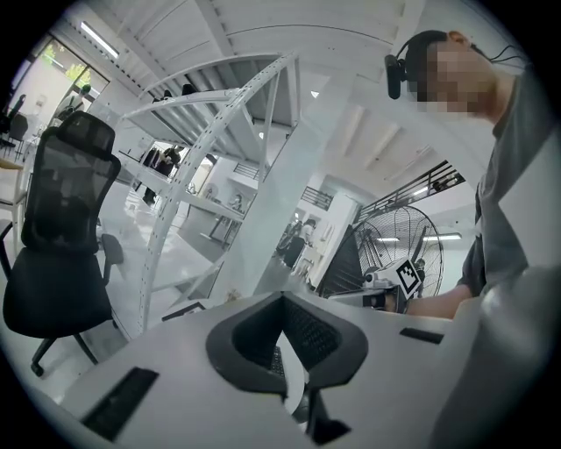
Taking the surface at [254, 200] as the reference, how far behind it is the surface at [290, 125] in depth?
~6.5in
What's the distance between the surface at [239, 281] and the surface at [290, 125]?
~47.0in
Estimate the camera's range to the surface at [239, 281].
~28.7in
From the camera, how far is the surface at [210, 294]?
~28.8in
